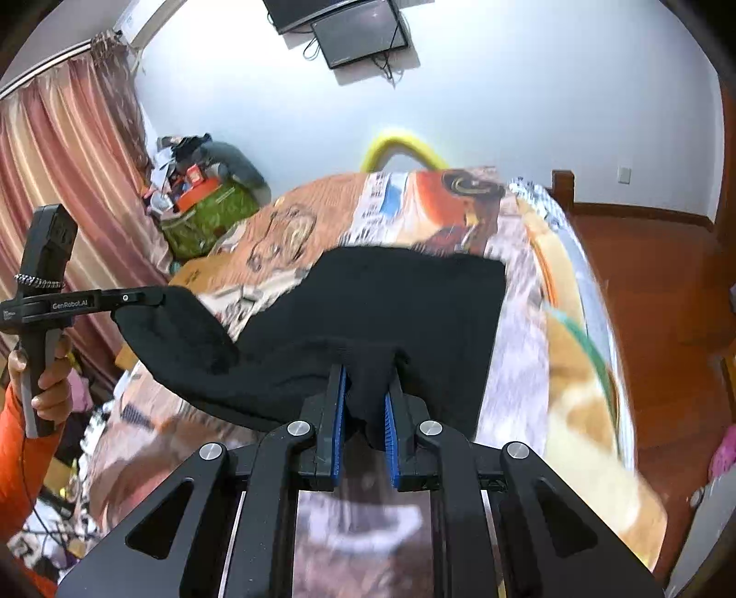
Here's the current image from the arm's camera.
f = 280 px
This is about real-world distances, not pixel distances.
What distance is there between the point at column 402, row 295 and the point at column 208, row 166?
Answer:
approximately 5.4 feet
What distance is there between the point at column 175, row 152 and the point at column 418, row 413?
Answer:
approximately 6.3 feet
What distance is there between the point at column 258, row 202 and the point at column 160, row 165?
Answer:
approximately 2.6 feet
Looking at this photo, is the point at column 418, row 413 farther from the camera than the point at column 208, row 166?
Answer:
no
